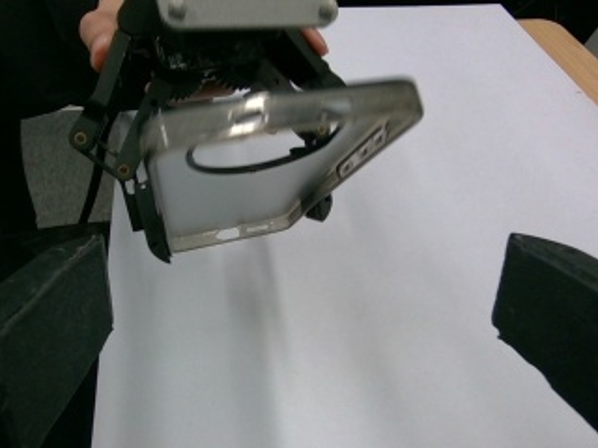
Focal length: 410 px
Of the pair the spot at (591,30) and the spot at (557,152), the one farther out is the spot at (591,30).
Measured from the camera, the spot at (376,361) sits behind the spot at (217,219) by 0.051 meters.
The spot at (557,152) and the spot at (591,30) sit about 1.244 meters from each other.
The spot at (527,168) is at a depth of 0.395 meters.
